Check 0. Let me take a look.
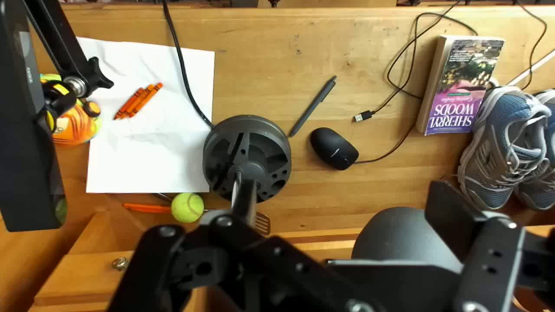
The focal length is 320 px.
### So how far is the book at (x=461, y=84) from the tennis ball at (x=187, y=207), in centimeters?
It comes to 54.5 cm.

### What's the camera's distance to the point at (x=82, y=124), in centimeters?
The point at (x=82, y=124) sits about 52.9 cm away.

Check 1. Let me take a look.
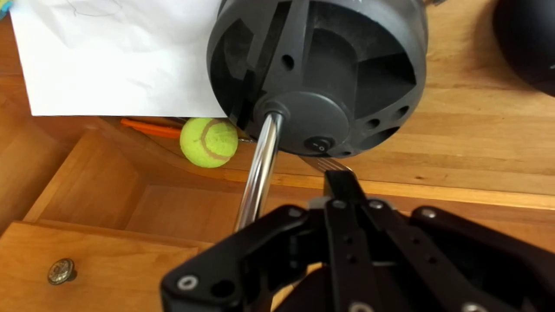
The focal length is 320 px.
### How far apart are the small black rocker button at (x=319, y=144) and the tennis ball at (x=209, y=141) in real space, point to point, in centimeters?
Approximately 14.4 cm.

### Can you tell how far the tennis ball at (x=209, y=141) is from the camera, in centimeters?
It's 33.0 cm away.

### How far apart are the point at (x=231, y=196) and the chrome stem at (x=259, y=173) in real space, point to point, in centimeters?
The distance is about 31.9 cm.

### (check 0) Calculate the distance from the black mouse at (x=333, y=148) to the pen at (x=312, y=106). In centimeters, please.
Best guess: 8.9 cm.

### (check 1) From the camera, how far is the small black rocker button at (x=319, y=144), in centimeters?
22.8 cm, roughly.

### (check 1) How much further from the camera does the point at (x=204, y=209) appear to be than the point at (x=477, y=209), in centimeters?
10.0 cm behind.

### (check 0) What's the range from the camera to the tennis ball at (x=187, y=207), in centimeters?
I'd estimate 61.1 cm.

